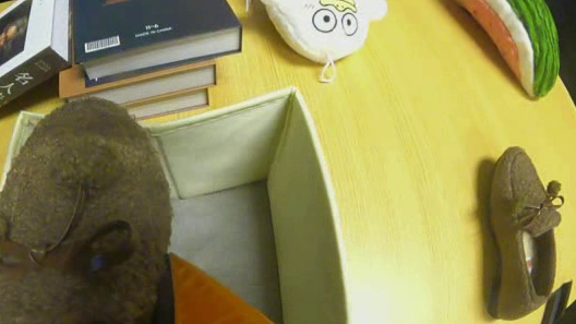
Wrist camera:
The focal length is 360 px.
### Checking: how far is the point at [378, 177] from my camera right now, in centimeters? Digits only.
40

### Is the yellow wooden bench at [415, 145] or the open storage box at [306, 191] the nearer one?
open storage box

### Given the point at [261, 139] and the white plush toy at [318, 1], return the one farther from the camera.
white plush toy at [318, 1]

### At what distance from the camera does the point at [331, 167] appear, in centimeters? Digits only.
40

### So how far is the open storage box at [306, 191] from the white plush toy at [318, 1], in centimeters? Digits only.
28

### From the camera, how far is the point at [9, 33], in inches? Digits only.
13

